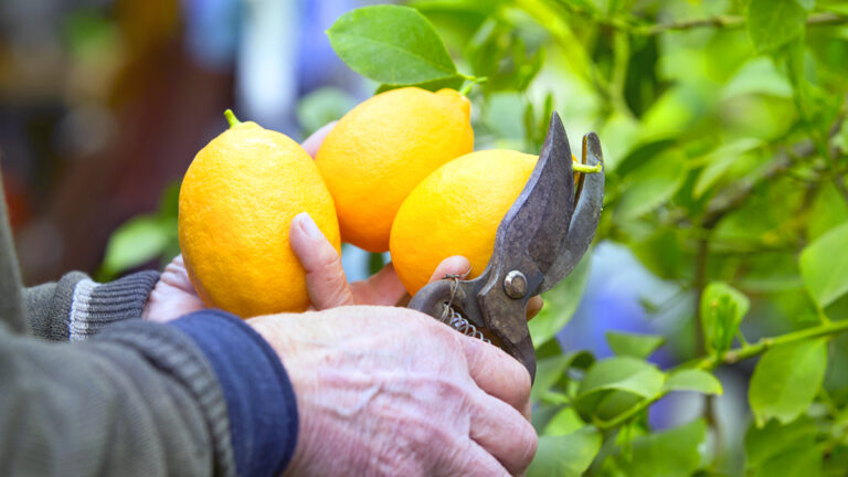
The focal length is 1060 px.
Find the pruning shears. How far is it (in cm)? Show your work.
Location: (526, 250)
Edges: (470, 334), (596, 135)
Size in pixels = sqrt((596 - 470)^2 + (334 - 135)^2) = 236 px
Physical size ≈ 9.8 cm
Distance = focal length * physical size / size in pixels = 1060 * 9.8 / 236 = 44.0 cm
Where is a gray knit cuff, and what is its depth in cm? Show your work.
Location: (107, 303)
Edges: (67, 324), (158, 277)
Size in pixels = sqrt((158 - 67)^2 + (324 - 277)^2) = 102 px
Physical size ≈ 4.9 cm
Distance = focal length * physical size / size in pixels = 1060 * 4.9 / 102 = 50.9 cm
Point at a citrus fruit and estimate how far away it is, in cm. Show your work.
Location: (250, 219)
Edges: (245, 316), (256, 124)
Size in pixels = sqrt((256 - 245)^2 + (316 - 124)^2) = 192 px
Physical size ≈ 8.0 cm
Distance = focal length * physical size / size in pixels = 1060 * 8.0 / 192 = 44.2 cm
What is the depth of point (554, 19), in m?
0.604
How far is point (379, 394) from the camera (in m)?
0.420
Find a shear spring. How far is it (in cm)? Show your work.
Location: (458, 318)
Edges: (445, 275), (489, 343)
Size in pixels = sqrt((489 - 445)^2 + (343 - 275)^2) = 81 px
Physical size ≈ 3.5 cm
Distance = focal length * physical size / size in pixels = 1060 * 3.5 / 81 = 45.8 cm
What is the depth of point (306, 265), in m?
0.443
